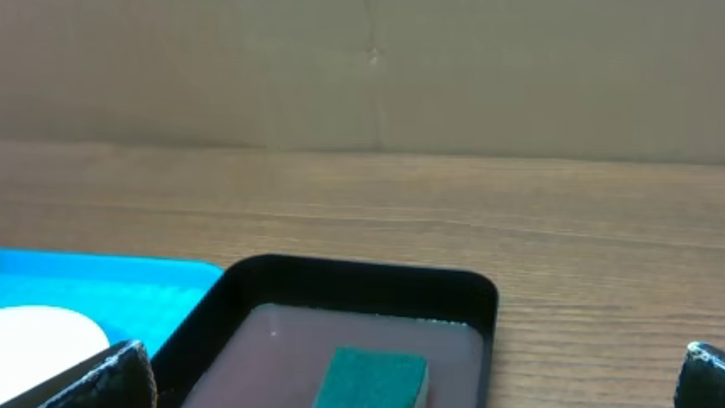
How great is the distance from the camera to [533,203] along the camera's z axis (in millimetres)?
511

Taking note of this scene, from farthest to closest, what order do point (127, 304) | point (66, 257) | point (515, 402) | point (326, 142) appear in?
point (326, 142) → point (66, 257) → point (127, 304) → point (515, 402)

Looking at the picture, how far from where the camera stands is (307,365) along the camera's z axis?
35.2 cm

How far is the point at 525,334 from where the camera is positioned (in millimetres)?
359

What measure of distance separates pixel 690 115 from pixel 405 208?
311 millimetres

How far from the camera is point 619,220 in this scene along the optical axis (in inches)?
18.56

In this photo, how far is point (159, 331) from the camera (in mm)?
397

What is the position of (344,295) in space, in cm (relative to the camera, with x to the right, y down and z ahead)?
(-1.1, 6.4, 39.0)

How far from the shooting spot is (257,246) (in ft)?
1.613

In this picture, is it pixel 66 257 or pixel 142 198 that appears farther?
pixel 142 198

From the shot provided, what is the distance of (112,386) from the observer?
0.089 meters

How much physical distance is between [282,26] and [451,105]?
20.8 cm

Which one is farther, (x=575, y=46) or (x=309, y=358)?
(x=575, y=46)

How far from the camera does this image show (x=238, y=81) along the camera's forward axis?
2.178ft

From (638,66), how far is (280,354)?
0.434 m

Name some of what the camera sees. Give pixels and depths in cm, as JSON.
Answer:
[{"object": "black tray", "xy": [366, 287], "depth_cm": 38.1}, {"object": "sponge", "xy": [366, 400], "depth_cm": 28.7}]

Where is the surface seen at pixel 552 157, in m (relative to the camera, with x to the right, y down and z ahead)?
(0.214, -0.052, 0.598)

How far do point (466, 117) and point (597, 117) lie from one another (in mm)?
141
